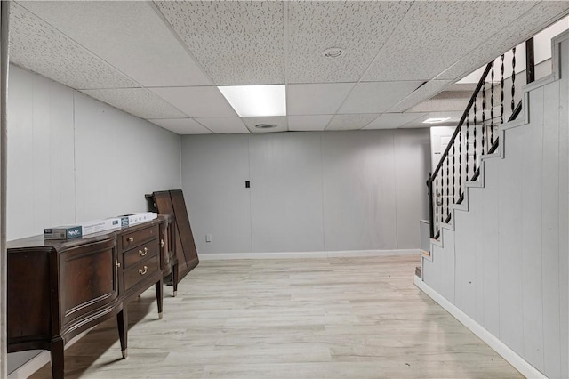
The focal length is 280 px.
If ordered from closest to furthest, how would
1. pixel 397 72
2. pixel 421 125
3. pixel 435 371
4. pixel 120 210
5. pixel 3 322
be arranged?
pixel 3 322, pixel 435 371, pixel 397 72, pixel 120 210, pixel 421 125

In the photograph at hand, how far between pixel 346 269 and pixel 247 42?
3575mm

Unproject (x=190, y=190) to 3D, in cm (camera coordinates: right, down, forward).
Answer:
(-171, 2, 506)

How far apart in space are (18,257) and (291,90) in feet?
7.78

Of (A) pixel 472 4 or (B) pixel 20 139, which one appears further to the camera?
(B) pixel 20 139

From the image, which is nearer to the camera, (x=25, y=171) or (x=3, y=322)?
(x=3, y=322)

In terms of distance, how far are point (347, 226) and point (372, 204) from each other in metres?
0.60

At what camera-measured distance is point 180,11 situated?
1.44m

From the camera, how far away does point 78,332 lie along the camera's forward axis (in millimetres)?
1716

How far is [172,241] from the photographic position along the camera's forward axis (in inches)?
128

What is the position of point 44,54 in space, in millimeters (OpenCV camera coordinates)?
(-1595, -896, 1845)

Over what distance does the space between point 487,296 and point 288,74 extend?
8.06 ft

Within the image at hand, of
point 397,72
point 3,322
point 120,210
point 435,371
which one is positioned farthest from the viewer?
point 120,210

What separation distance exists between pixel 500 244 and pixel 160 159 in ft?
13.9

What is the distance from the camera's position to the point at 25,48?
1748mm

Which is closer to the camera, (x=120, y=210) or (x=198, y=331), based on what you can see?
(x=198, y=331)

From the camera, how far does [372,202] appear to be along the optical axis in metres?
5.03

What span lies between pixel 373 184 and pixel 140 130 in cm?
384

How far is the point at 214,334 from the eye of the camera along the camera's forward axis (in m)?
2.50

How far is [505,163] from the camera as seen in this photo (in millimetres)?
2062

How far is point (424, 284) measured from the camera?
3.37 m

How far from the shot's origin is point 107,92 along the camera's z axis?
2617 mm

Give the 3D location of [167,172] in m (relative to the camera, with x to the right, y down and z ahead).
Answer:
(-1.89, -0.28, 4.49)
